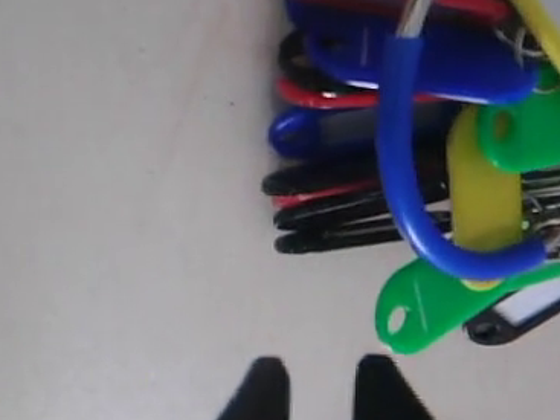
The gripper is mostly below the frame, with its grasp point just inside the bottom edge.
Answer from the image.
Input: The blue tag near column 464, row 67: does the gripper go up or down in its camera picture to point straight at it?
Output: up
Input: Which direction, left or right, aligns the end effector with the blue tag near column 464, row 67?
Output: right
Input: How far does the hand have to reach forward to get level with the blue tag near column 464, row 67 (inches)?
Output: 1.7
